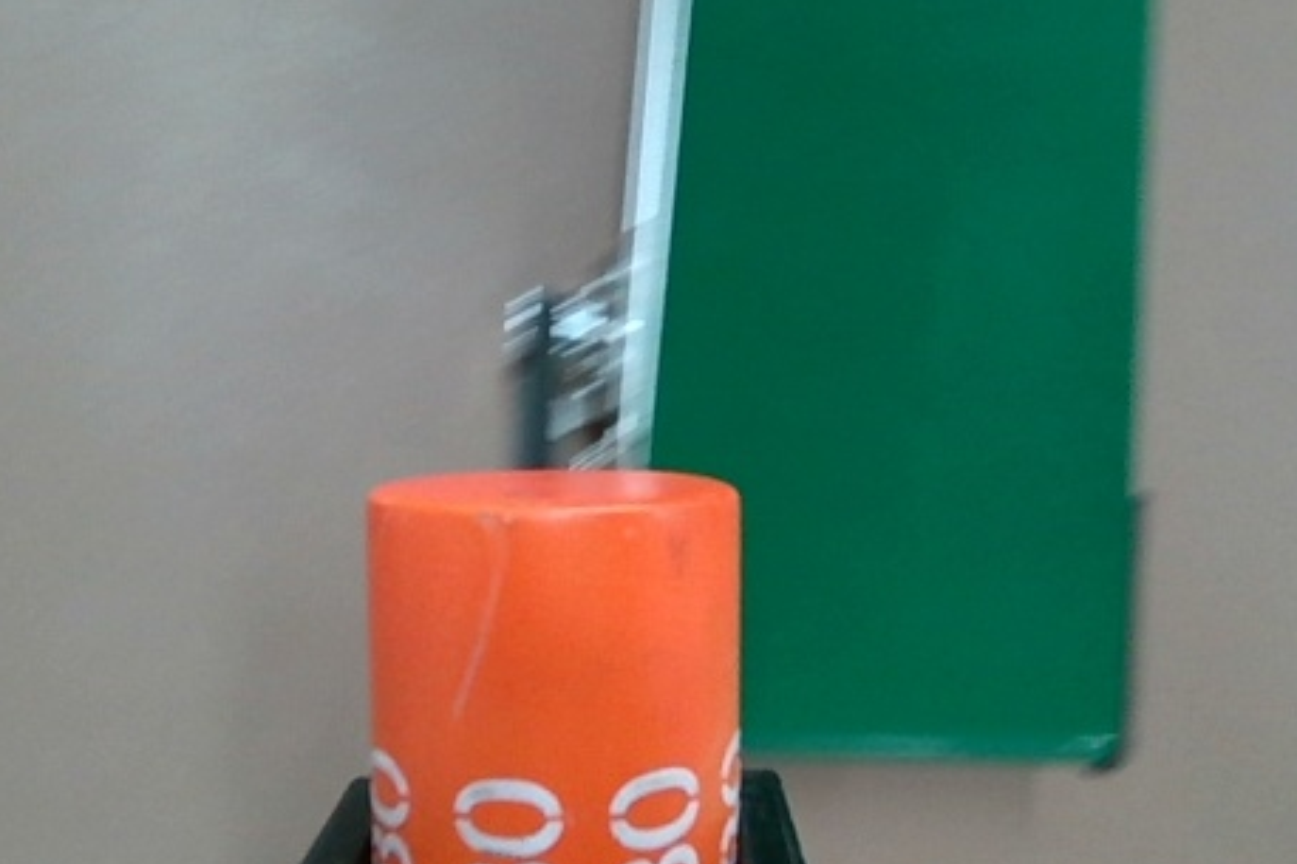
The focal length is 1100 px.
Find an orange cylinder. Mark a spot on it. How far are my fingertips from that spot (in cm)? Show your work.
Where the fingertips would meet: at (565, 832), depth ≈ 16.4 cm
Orange cylinder: at (553, 610), depth ≈ 11.3 cm
Forward = object depth - fingertip depth = 11.3 - 16.4 = -5.1 cm
Right of the fingertips ≈ 0.2 cm
Down from the fingertips ≈ -4.3 cm
Total distance = sqrt(forward^2 + right^2 + down^2) = sqrt((-5.1)^2 + 0.2^2 + (-4.3)^2) = 6.7 cm
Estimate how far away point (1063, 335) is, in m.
0.31
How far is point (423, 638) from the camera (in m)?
0.12
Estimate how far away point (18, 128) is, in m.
0.31
